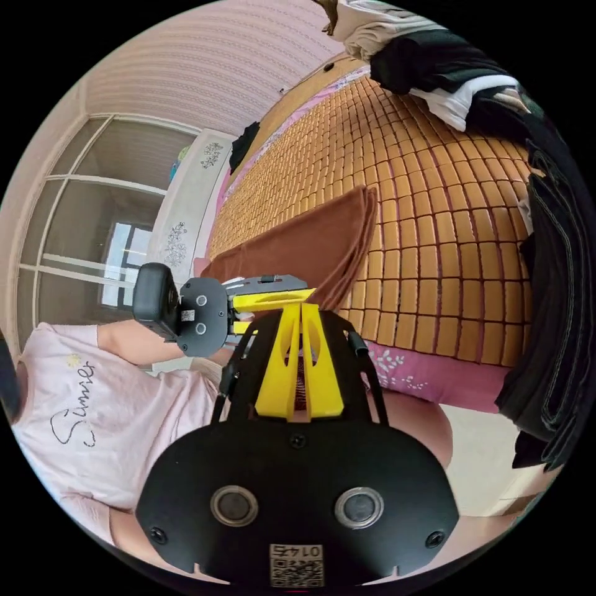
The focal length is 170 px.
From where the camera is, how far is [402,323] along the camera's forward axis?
0.563 feet

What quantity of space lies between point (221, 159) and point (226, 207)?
32.63 inches

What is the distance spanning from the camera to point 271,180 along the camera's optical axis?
1.682 ft

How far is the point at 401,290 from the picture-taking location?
0.177 m

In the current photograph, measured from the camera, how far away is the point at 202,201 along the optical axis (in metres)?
1.250

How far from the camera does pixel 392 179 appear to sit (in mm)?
190

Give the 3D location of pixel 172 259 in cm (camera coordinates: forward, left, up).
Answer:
(120.3, 106.2, 37.6)

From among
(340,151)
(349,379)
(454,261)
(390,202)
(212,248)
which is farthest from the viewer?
(212,248)

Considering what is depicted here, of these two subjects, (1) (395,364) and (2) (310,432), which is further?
(1) (395,364)

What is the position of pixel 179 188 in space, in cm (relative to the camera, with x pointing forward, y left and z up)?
(111.2, 106.6, 102.2)

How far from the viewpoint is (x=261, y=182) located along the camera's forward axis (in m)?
0.586

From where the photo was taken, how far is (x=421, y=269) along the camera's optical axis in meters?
0.160

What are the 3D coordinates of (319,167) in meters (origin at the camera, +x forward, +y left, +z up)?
(0.320, -0.042, 0.308)

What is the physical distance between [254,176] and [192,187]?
0.982 meters

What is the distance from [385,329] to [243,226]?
25.63 inches

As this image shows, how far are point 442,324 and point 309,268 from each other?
0.213 metres

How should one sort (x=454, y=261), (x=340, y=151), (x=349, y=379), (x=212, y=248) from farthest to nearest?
(x=212, y=248) > (x=340, y=151) > (x=454, y=261) > (x=349, y=379)

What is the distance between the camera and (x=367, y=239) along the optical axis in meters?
0.216

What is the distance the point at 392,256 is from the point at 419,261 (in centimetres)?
3.6

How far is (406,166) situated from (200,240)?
1.558 metres

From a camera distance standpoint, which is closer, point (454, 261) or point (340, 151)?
point (454, 261)

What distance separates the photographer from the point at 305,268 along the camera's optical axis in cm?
29.8

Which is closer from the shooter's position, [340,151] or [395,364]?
[395,364]
